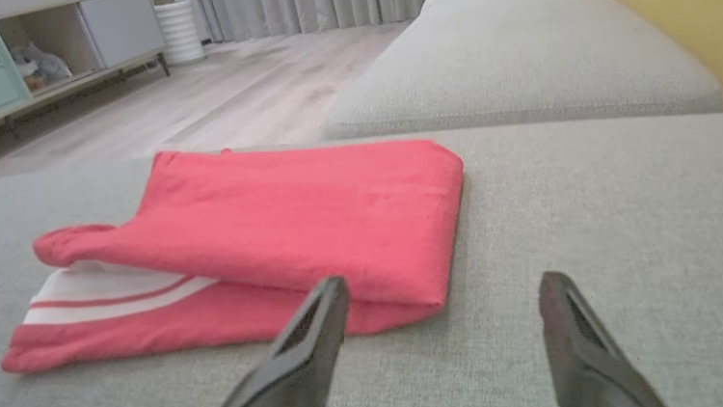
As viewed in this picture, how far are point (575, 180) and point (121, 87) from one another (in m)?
3.15

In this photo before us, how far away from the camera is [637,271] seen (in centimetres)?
20.7

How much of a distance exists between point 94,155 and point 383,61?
4.796 feet

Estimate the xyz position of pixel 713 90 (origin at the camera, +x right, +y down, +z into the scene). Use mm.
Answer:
(427, -142, 532)

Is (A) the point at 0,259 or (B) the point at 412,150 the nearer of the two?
(B) the point at 412,150

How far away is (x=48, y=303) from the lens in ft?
0.84

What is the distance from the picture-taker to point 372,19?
361.1cm

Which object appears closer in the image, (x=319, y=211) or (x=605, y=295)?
(x=605, y=295)

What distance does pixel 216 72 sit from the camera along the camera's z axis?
2.94m

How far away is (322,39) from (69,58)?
1451mm

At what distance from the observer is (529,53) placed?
676 mm

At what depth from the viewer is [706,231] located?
0.22 m

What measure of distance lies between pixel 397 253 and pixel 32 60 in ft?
9.17

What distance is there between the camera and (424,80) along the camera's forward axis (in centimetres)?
67.6

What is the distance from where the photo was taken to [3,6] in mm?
2503

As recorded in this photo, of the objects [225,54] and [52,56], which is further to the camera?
[225,54]

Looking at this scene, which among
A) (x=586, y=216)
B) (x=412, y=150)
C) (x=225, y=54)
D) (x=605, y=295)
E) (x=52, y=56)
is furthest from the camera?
(x=225, y=54)

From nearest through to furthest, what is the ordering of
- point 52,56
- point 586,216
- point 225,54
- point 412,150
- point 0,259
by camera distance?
point 586,216
point 412,150
point 0,259
point 52,56
point 225,54

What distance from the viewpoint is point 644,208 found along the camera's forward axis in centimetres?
25.0

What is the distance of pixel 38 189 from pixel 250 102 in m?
1.75

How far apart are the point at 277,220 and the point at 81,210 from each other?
24.0 cm

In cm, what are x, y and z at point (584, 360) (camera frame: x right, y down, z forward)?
(3.8, 2.6, 7.4)

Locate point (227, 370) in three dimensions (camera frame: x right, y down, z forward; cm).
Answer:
(-5.9, 7.4, 21.4)
